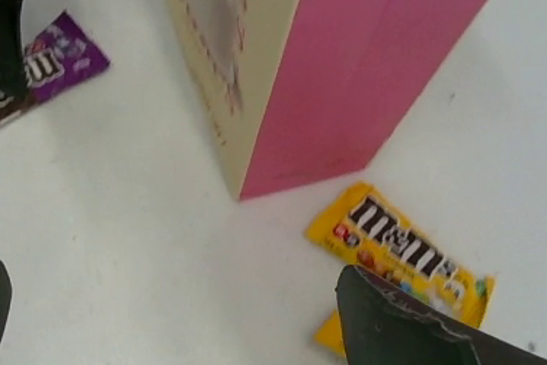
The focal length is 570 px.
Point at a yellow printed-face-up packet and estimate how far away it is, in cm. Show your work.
Pixel: (362, 229)
Edge pixels: (330, 207), (488, 301)
Span in the image = sqrt((488 - 330)**2 + (301 - 207)**2) = 184 px
Real span ~ 12.4 cm
Distance = focal length * real span / span in the image = 570 * 12.4 / 184 = 38.4 cm
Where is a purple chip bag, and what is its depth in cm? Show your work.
Pixel: (61, 57)
Edge pixels: (30, 88), (88, 37)
Span in the image = sqrt((88 - 30)**2 + (88 - 37)**2) = 77 px
Real span ~ 6.6 cm
Distance = focal length * real span / span in the image = 570 * 6.6 / 77 = 48.9 cm
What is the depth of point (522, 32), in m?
0.499
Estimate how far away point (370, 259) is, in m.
0.400
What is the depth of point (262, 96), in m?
0.314
